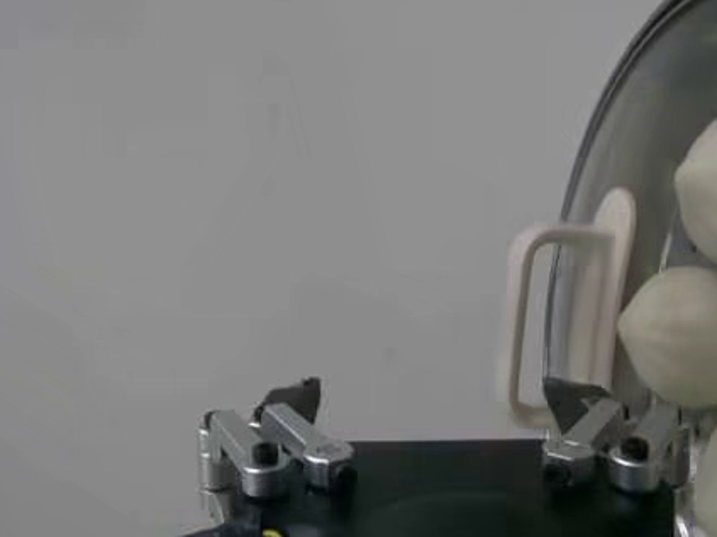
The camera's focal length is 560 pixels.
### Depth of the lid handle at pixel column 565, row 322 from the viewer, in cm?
around 35.3cm

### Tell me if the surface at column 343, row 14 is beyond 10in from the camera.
yes

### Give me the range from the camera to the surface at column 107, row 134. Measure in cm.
around 56.4cm

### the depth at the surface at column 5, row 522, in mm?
around 592mm

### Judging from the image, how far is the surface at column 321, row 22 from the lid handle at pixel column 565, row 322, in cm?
around 37.3cm

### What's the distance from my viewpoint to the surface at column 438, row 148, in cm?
around 54.2cm

